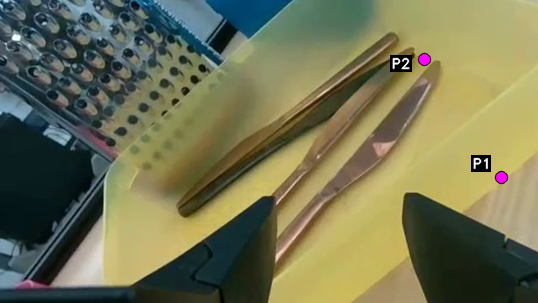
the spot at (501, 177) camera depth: 0.17 metres
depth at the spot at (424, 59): 0.24 metres
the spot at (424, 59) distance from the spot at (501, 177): 0.11 metres
